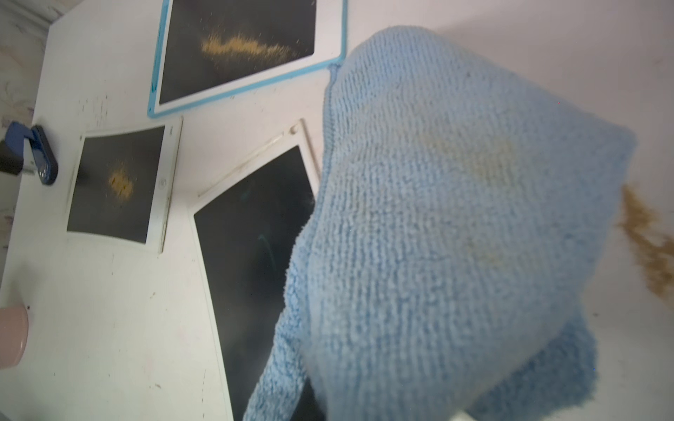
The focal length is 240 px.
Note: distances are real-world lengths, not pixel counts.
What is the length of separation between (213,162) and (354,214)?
24.0cm

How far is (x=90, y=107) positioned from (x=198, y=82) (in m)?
0.27

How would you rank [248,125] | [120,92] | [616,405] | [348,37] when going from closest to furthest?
1. [616,405]
2. [348,37]
3. [248,125]
4. [120,92]

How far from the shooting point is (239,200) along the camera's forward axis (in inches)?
9.23

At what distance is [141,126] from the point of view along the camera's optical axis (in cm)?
32.3

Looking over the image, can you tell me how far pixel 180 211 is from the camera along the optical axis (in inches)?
10.58

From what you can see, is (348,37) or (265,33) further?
(265,33)

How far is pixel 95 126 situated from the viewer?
0.38 m

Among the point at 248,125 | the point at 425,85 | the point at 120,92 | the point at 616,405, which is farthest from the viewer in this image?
the point at 120,92

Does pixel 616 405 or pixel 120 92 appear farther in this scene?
pixel 120 92

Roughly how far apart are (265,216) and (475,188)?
18.5 centimetres

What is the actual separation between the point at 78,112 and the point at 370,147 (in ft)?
1.92

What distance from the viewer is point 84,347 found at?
1.028 ft

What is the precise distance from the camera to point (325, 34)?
0.22 m

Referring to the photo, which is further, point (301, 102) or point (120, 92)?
point (120, 92)

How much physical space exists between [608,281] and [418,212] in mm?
142

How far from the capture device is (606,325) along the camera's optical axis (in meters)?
0.12

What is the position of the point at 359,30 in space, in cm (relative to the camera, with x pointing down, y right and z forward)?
(-14.6, 1.9, 20.7)

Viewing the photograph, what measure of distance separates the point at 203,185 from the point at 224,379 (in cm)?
18.1

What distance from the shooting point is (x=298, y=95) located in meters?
0.22

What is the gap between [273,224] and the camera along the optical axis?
215mm

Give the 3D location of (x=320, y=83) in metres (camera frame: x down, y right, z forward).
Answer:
(-0.107, -0.016, 0.216)

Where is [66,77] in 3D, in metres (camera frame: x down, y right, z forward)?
(-0.235, -0.521, 0.451)
